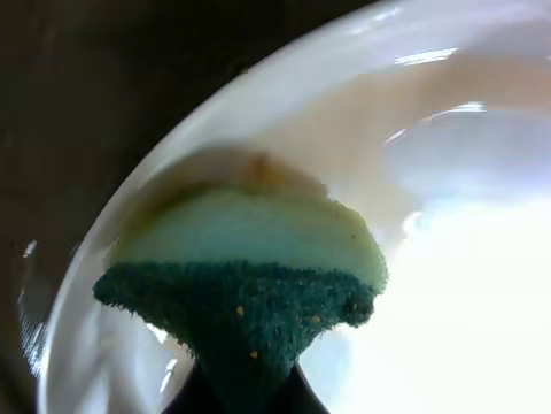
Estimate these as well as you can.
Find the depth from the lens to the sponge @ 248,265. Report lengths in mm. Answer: Somewhere near 69 millimetres.
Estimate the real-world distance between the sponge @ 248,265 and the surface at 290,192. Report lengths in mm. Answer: I'd say 23 millimetres.
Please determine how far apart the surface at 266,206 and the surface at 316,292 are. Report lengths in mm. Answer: Around 20 millimetres, point to point.
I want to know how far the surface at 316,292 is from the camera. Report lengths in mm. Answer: Roughly 70 millimetres.
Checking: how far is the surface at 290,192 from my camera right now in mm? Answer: Roughly 85 millimetres from the viewpoint.
